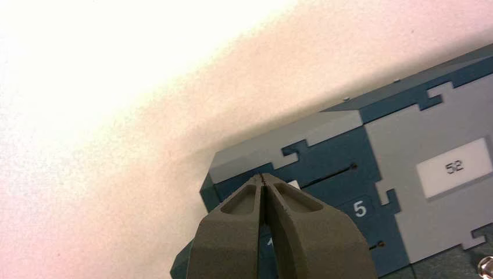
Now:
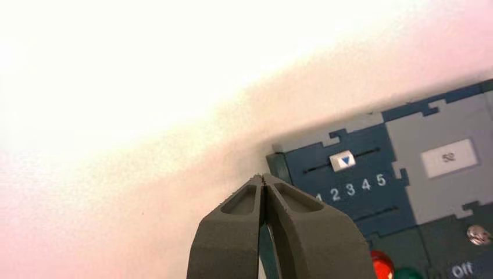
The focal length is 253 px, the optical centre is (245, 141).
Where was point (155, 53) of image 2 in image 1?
[38, 33]
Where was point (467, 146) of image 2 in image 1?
[481, 149]
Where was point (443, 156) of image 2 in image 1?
[447, 166]
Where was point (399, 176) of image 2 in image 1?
[386, 201]
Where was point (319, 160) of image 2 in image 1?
hidden
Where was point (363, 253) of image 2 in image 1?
on the gripper
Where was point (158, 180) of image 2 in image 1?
[72, 210]
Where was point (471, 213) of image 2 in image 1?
[482, 240]
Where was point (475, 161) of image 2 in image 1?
[490, 169]
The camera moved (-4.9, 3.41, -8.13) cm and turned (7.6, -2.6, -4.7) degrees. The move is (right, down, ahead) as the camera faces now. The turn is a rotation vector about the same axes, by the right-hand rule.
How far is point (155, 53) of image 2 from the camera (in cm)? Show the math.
Match in image 1: (38, 33)
Lens distortion: small
With the camera's turn undone = (38, 33) rotated by (-7.6, 2.6, 4.7) degrees = (73, 59)
Shift in x = 73 - 155 = -82 px
Pixels from centre = 73 - 245 = -172 px
Depth = (focal length · move right - pixels from centre · move ahead) / shift = (253 · (-4.9) - (-172) · (-8.13)) / (-82) = (-1239.7 - 1398.36) / (-82) = -2638.06 / (-82) = 32.2 cm
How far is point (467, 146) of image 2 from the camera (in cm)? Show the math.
Match in image 1: (481, 149)
Lens distortion: small
With the camera's turn undone = (481, 149) rotated by (-7.6, 2.6, 4.7) degrees = (505, 205)
Shift in y = 205 - 146 = 59 px
Pixels from centre = 205 - 141 = 64 px
Depth = (focal length · move down - pixels from centre · move ahead) / shift = (253 · 3.41 - 64 · (-8.13)) / 59 = (862.73 - (-520.32)) / 59 = 1383.05 / 59 = 23.4 cm
